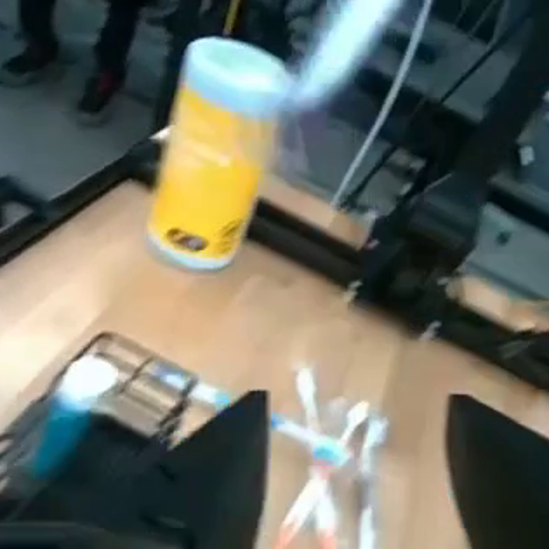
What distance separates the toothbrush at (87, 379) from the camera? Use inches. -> 11.7 inches
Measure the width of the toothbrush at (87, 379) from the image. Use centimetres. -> 2.4 centimetres
